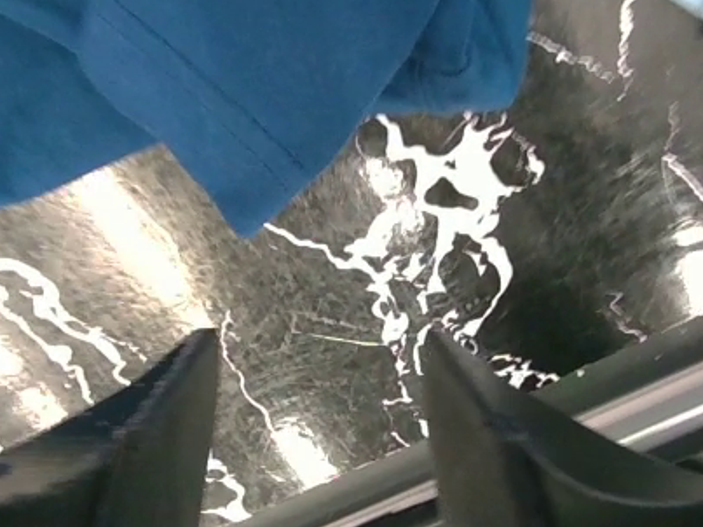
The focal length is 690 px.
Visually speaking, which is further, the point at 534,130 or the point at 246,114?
the point at 534,130

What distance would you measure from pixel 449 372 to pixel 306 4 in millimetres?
80

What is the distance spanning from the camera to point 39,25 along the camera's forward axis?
167 millimetres

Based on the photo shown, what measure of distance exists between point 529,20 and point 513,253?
74 millimetres

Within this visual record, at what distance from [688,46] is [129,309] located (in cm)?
18.8

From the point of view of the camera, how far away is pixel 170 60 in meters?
0.153

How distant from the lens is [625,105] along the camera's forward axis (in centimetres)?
20.7

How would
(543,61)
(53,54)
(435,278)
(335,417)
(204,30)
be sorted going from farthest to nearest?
(335,417) > (435,278) > (543,61) > (53,54) > (204,30)

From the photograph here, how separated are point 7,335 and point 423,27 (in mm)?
168

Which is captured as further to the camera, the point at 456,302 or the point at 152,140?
the point at 456,302

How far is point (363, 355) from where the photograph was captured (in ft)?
0.790

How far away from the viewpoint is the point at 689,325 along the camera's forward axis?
0.253 metres

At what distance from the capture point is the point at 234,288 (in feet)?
0.726

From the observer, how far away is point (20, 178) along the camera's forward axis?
0.184 m

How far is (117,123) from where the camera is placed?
18.1cm

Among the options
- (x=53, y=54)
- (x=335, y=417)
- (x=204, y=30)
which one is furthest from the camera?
(x=335, y=417)

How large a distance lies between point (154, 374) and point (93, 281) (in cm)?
11.0

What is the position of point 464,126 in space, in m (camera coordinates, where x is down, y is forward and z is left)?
(-0.041, 0.204, -0.033)

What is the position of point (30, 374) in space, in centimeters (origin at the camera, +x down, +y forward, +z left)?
(3.8, 22.7, 10.9)

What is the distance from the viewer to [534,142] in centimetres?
20.9

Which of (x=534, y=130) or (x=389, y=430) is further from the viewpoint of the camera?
(x=389, y=430)

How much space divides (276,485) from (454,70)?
185mm

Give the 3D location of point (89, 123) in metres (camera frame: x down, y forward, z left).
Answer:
(-0.038, 0.181, 0.071)
